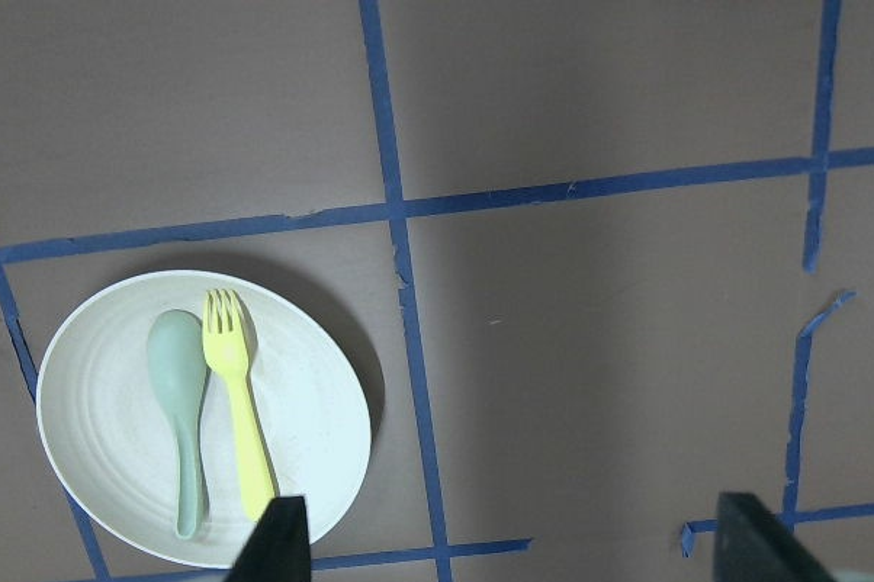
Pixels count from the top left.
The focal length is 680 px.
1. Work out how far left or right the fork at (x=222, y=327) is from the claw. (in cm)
left 15.5 centimetres
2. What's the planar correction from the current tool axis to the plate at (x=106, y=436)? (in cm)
left 24.4 centimetres; down 7.5 centimetres
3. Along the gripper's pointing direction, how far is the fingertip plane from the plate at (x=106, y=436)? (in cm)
about 25.9 centimetres
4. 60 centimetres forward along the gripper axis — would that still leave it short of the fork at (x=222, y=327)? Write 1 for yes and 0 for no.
0
